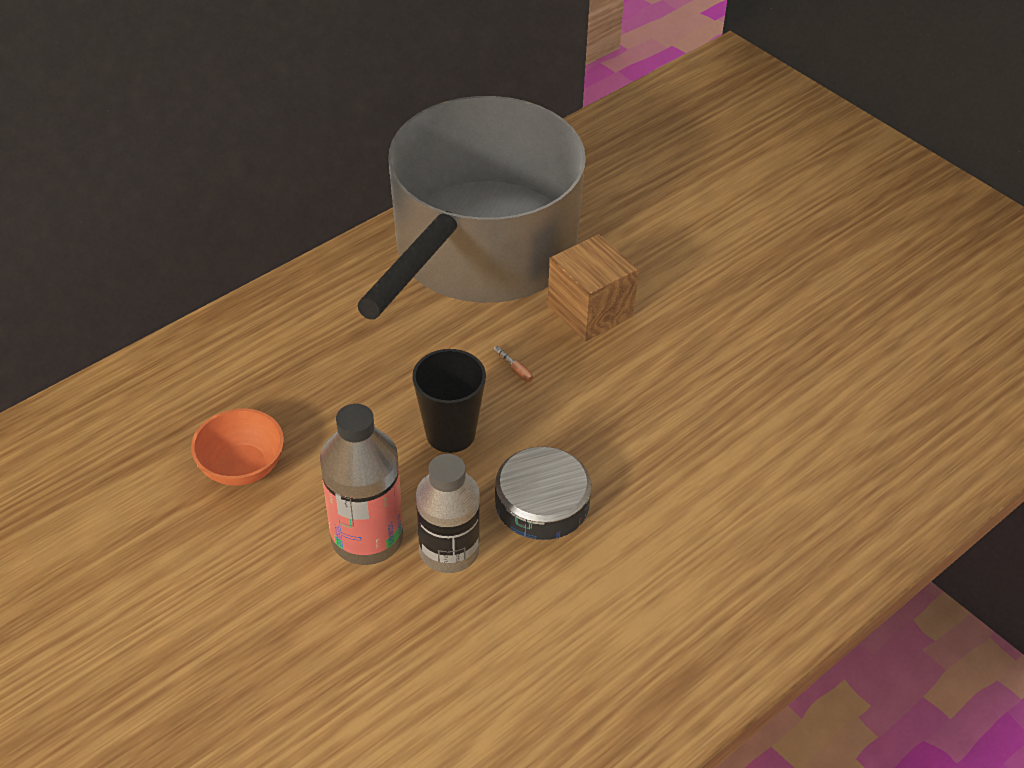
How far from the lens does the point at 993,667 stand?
189.8cm

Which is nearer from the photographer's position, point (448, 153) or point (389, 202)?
point (448, 153)

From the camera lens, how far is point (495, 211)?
151.5cm

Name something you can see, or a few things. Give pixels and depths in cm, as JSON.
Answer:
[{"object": "bowl", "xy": [237, 446], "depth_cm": 128.5}, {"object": "can", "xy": [542, 493], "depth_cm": 121.4}]

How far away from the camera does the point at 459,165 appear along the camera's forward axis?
1.527 m

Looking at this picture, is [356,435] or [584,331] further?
[584,331]

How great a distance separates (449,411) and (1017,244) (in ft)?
2.234

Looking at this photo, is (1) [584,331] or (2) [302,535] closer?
(2) [302,535]

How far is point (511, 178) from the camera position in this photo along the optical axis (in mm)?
1542

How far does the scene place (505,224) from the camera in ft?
4.411

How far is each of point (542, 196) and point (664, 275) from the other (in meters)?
0.175

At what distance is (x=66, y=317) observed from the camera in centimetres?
167.3

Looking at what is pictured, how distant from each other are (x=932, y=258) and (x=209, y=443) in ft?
2.560

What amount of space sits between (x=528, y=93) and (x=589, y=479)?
938mm

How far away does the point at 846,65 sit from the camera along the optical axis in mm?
1641

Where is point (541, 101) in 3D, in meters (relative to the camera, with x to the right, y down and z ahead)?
(0.044, -0.418, 2.048)

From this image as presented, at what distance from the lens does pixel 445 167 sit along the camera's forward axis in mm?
1520

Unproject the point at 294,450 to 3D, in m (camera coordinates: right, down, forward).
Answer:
(-0.202, 0.062, 1.288)
